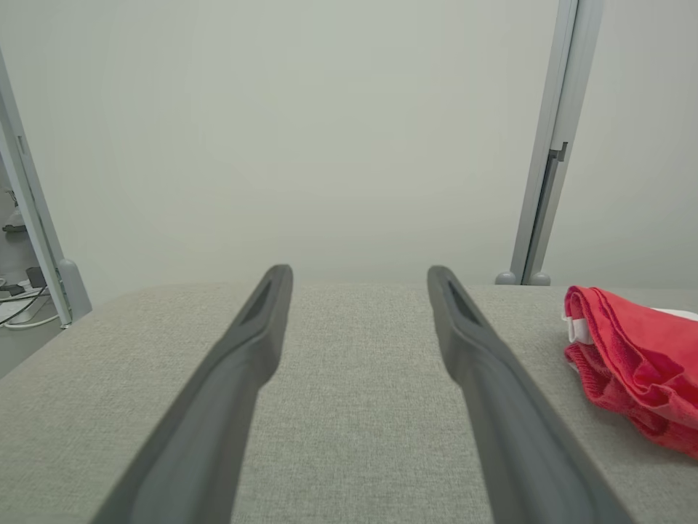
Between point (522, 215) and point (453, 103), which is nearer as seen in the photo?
point (453, 103)

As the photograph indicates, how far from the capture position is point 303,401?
0.27m

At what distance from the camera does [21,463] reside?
0.782ft

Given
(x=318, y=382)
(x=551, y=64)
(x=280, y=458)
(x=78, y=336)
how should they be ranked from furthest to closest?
1. (x=551, y=64)
2. (x=78, y=336)
3. (x=318, y=382)
4. (x=280, y=458)

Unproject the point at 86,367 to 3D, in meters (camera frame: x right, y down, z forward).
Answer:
(-0.233, 0.094, 0.327)

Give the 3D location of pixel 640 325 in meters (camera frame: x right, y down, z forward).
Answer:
(0.208, 0.046, 0.241)

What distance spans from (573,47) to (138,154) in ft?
2.62

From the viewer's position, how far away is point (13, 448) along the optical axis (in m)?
0.25

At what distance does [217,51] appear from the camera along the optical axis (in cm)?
60.4

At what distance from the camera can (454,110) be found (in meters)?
0.60

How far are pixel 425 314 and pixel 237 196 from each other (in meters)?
0.49

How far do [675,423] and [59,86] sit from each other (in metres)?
0.96

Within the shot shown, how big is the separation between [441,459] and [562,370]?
13.6cm

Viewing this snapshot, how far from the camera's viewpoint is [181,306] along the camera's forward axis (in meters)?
0.42

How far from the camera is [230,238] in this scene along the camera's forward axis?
762mm

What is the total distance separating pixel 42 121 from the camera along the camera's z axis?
690mm

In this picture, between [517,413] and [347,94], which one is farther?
[347,94]

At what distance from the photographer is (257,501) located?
208 millimetres

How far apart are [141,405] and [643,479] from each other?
0.34 metres

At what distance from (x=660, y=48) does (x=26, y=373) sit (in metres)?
0.94

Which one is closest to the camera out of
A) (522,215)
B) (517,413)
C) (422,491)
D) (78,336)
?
(517,413)

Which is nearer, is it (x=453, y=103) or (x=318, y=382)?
(x=318, y=382)

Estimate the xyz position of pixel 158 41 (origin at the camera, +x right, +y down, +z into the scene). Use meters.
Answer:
(-0.324, -0.376, 0.605)
